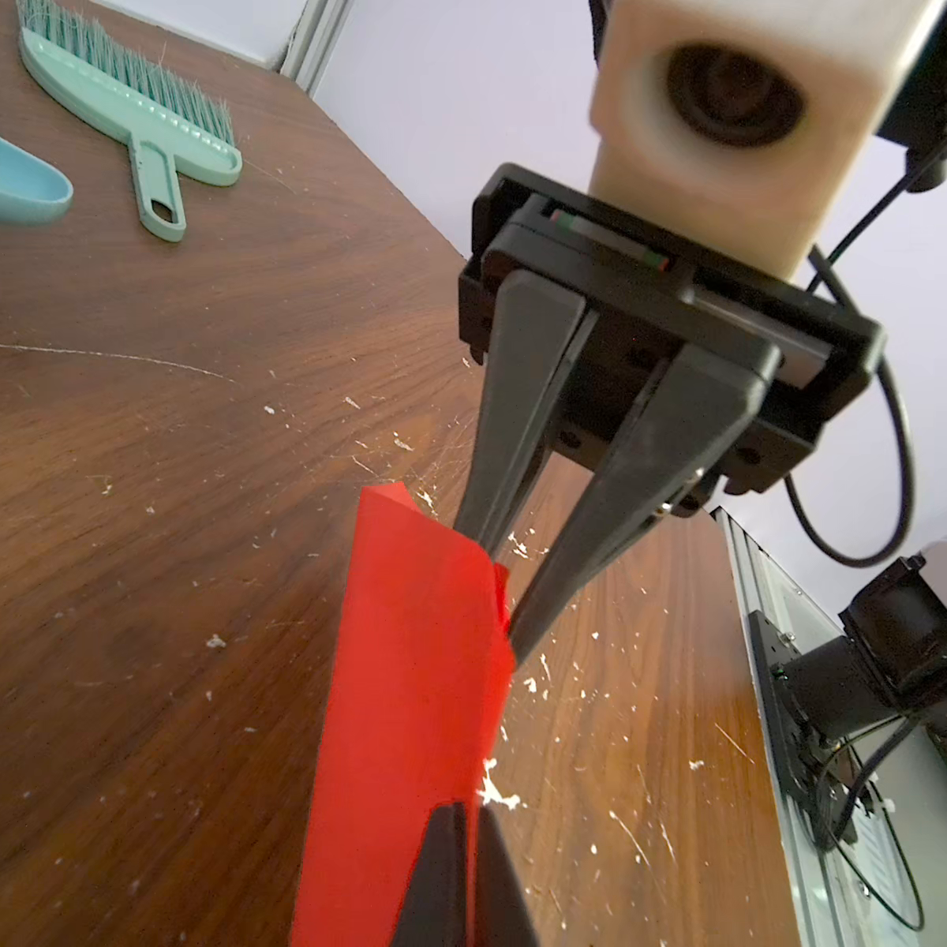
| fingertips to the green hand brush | 16 in. |
